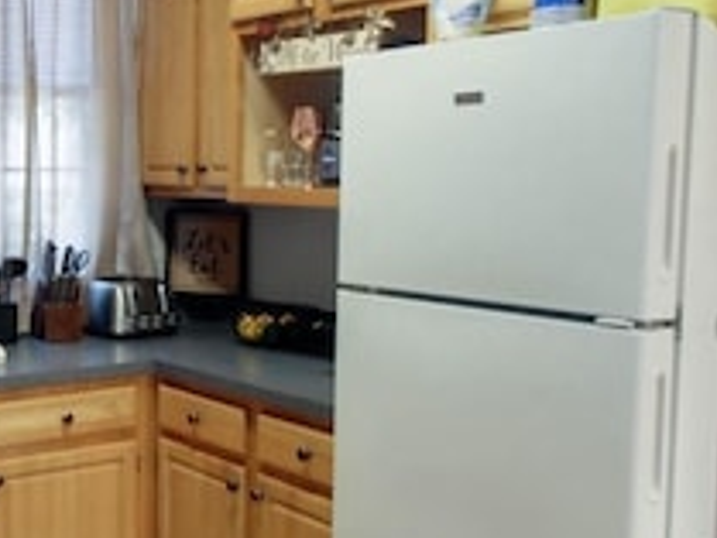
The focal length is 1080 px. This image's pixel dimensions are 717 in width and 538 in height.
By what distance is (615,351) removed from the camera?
1.90 meters

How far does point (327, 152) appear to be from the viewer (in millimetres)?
3040

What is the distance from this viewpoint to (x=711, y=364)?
6.59ft

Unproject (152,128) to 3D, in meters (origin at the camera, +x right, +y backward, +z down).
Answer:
(-0.69, -3.57, -0.47)

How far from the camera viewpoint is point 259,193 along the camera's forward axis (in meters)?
3.12

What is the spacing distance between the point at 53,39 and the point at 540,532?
7.41ft

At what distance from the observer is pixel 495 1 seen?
244 centimetres

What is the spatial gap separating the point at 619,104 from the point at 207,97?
1731 millimetres

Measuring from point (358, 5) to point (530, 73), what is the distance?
934 millimetres

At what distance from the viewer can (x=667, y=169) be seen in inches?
73.6

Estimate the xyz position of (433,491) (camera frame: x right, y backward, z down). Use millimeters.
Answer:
(134, -2182, 436)

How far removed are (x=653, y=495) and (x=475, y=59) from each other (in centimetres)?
81

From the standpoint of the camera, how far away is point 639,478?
190 centimetres

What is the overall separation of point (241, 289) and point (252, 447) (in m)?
1.01

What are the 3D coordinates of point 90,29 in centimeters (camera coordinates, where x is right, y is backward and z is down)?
(-88, -348, -79)

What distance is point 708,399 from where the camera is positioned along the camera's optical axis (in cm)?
201

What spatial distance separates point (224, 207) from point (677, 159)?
2.04 metres

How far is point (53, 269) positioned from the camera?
3393mm
